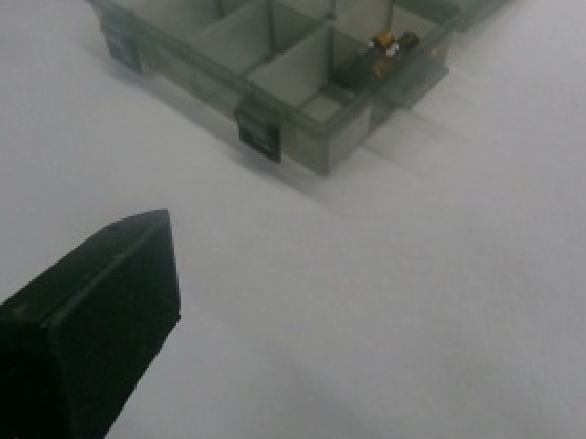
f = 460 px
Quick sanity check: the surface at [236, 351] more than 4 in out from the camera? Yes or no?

yes

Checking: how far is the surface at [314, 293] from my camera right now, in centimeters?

The surface at [314, 293] is at a depth of 20.9 cm.

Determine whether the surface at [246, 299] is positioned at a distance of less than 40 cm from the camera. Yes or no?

yes

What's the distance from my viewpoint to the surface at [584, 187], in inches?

In camera coordinates, the surface at [584, 187] has a depth of 9.0 in.

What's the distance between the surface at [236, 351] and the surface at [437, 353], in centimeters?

Taking depth into account, the surface at [236, 351] and the surface at [437, 353] are 8.5 cm apart.

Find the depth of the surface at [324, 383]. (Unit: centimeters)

From the viewpoint of this photo, the surface at [324, 383] is 18.7 cm away.

